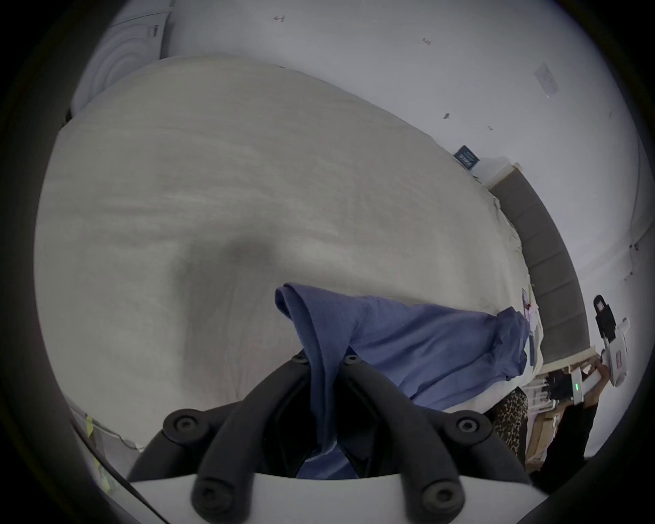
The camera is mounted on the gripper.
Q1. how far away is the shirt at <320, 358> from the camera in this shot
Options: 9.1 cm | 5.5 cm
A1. 9.1 cm

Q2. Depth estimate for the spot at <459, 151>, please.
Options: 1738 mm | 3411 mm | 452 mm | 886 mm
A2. 886 mm

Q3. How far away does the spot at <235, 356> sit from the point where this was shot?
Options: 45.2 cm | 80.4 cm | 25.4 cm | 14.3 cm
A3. 14.3 cm

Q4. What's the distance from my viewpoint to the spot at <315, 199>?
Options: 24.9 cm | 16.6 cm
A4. 24.9 cm

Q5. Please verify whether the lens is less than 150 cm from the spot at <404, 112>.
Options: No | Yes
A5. Yes

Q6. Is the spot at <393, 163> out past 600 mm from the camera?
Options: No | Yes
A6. No

